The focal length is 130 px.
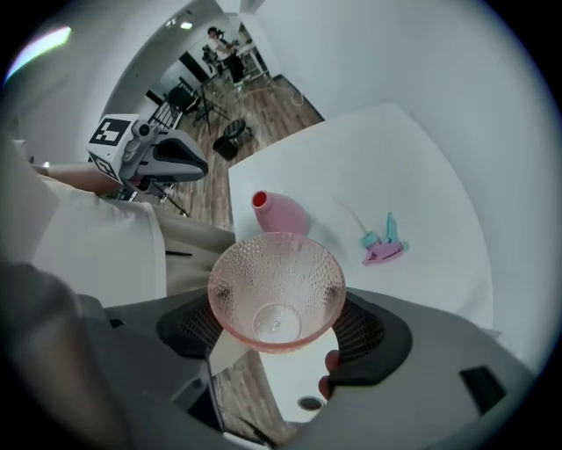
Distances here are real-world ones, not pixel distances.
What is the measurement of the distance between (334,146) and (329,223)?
8.26 inches

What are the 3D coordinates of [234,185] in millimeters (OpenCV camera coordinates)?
(-138, -120, 401)

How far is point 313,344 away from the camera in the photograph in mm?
215

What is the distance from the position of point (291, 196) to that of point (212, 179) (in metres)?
1.812

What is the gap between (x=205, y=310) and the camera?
2.42 inches

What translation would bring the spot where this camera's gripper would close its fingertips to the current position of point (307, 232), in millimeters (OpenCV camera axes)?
(67, -35, 164)

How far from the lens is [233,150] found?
1.636m

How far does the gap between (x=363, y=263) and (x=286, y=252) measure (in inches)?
8.29

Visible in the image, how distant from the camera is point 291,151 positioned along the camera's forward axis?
0.350m

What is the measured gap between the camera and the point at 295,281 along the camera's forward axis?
0.313ft

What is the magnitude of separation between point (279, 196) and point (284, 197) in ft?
0.050

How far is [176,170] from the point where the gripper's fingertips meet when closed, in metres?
0.188

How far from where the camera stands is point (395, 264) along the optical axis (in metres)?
0.200

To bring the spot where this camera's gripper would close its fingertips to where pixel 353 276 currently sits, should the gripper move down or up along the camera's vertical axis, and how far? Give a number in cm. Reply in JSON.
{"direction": "down", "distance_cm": 4.8}

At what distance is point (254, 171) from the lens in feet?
1.259

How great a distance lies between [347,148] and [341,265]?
0.282 metres

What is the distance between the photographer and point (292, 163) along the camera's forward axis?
34.0 cm

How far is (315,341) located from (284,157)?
0.454m

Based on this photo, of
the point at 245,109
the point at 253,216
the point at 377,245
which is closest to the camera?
the point at 377,245

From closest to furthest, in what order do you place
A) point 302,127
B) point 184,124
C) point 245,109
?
point 302,127 < point 245,109 < point 184,124

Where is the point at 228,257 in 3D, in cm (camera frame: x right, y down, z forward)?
(-3.2, 2.2, 8.1)

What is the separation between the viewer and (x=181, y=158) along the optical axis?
0.158 metres

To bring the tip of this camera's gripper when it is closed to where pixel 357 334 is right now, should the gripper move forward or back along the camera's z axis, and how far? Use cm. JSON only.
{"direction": "back", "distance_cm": 5.4}

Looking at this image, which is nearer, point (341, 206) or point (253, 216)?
point (341, 206)

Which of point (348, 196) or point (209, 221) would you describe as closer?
point (348, 196)

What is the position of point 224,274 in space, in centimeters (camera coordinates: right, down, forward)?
(-3.4, 3.2, 7.6)

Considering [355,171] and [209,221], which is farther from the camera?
[209,221]
